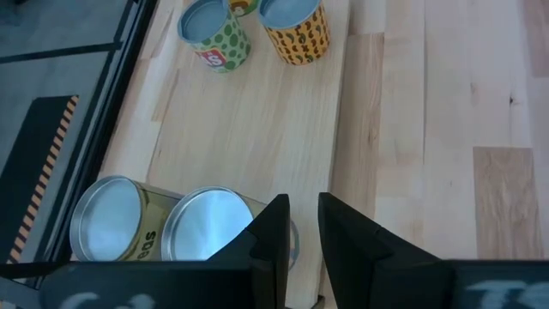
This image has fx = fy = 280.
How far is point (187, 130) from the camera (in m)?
0.336
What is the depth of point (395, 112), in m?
0.303
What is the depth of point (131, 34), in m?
0.489
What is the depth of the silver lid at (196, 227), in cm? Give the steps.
Real span ~ 6.5 cm
Opposite edges: (162, 256), (237, 194)
Apparent span = sqrt((237 - 162)**2 + (256 - 194)**2) = 97 px
Depth = focal length * real span / apparent span = 280 * 6.5 / 97 = 18.8 cm
